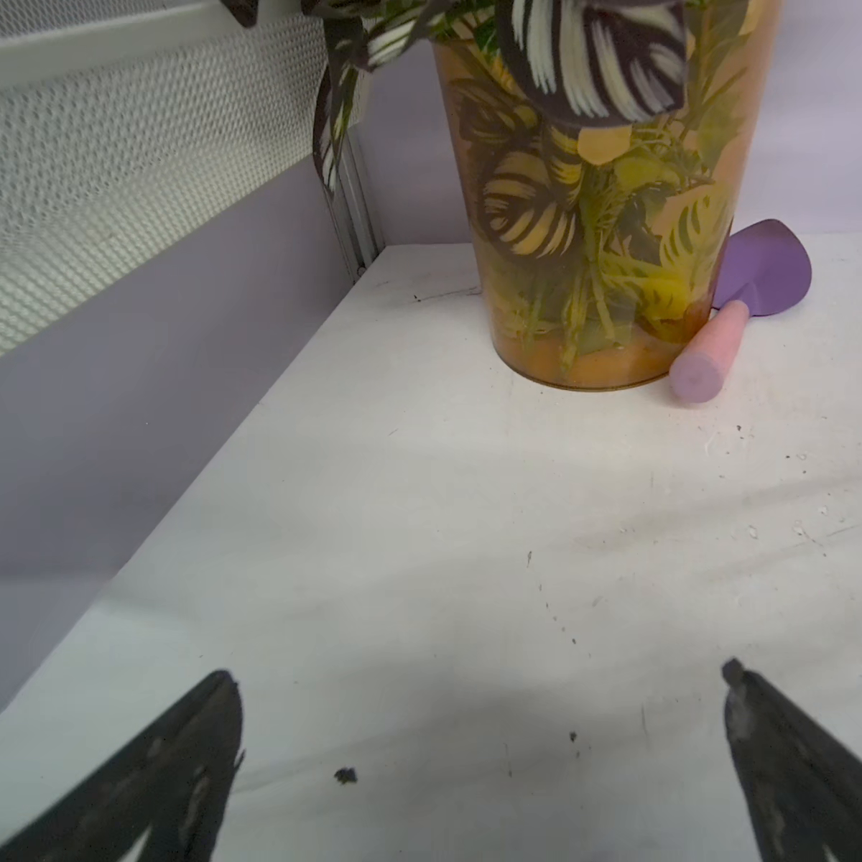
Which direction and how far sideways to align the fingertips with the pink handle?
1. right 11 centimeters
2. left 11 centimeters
1
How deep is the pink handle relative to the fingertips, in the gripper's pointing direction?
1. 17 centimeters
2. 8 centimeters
1
